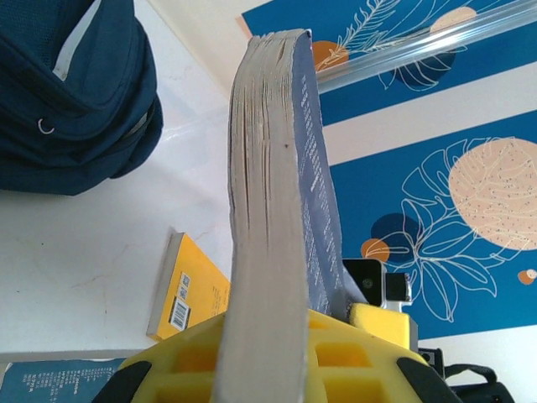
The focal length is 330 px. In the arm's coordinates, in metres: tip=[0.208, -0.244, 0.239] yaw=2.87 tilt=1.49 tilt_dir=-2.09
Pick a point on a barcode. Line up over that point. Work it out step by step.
Barcode: pixel (181, 311)
Where the gripper would land: left of the image
Error right in the image ≈ 0.226 m
Error up in the image ≈ 0.173 m
Image right, in the arm's axes = (cos(yaw), sin(yaw)) = (cos(2.87), sin(2.87)) = (-0.963, 0.268)
Image up, in the arm's axes = (-sin(yaw), cos(yaw)) = (-0.268, -0.963)
Move = error right × image right + error up × image up = 0.226 × (-0.963, 0.268) + 0.173 × (-0.268, -0.963) = (-0.264, -0.106) m
New position = tip + move = (0.208, -0.244) + (-0.264, -0.106) = (-0.056, -0.350) m
Length of the move = √((-0.264)² + (-0.106)²) = 0.284 m
Already lined up (within 0.02 m)? 0.284 ≥ 0.02, so no
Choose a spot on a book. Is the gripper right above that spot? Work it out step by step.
Book: pixel (193, 289)
Where the gripper would land: left of the image
Error right in the image ≈ 0.236 m
Error up in the image ≈ 0.210 m
Image right, in the arm's axes = (cos(yaw), sin(yaw)) = (cos(2.87), sin(2.87)) = (-0.963, 0.268)
Image up, in the arm's axes = (-sin(yaw), cos(yaw)) = (-0.268, -0.963)
Move = error right × image right + error up × image up = 0.236 × (-0.963, 0.268) + 0.210 × (-0.268, -0.963) = (-0.284, -0.139) m
New position = tip + move = (0.208, -0.244) + (-0.284, -0.139) = (-0.076, -0.383) m
Length of the move = √((-0.284)² + (-0.139)²) = 0.316 m
Lined up (within 0.02 m)? 0.316 ≥ 0.02, so no
